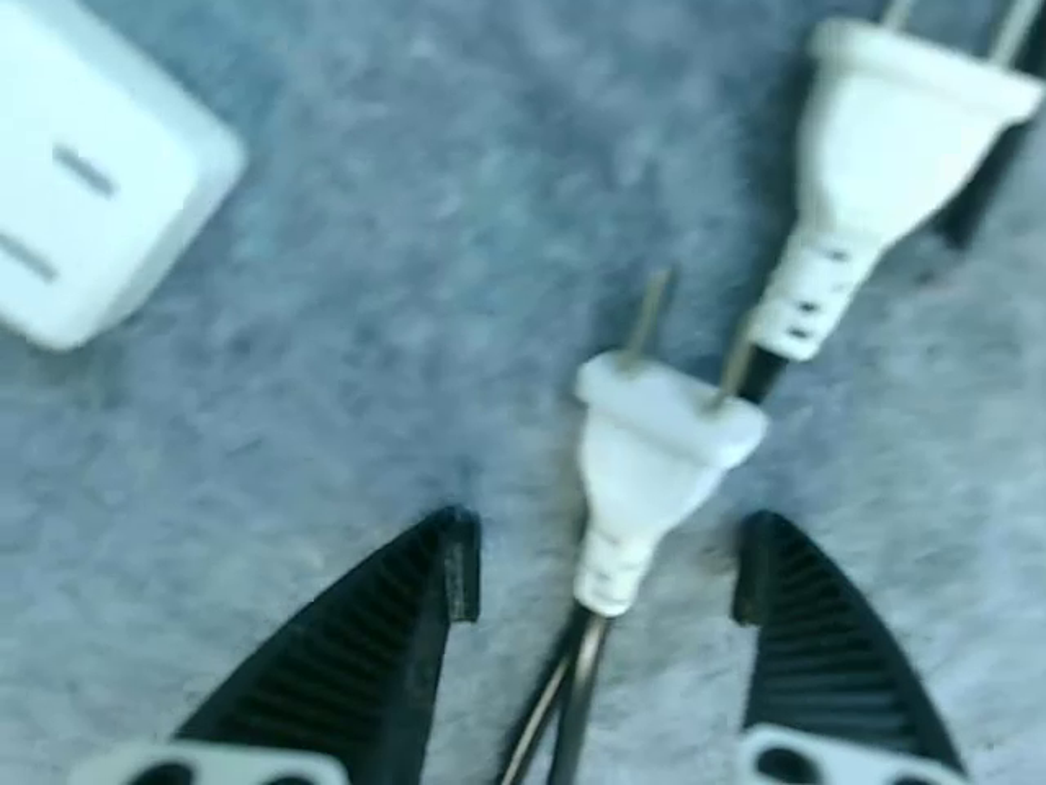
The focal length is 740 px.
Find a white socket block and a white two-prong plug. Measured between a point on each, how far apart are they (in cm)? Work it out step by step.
White socket block: at (98, 197), depth ≈ 7.8 cm
White two-prong plug: at (662, 444), depth ≈ 10.1 cm
Gap across the image ≈ 6.9 cm
Depth gap = 10.1 − 7.8 = 2.3 cm
Distance = √(gap across the image² + depth gap²) = √(6.9² + 2.3²) = 7.3 cm
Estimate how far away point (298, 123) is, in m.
0.090
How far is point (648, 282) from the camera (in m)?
0.099
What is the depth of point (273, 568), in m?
0.118
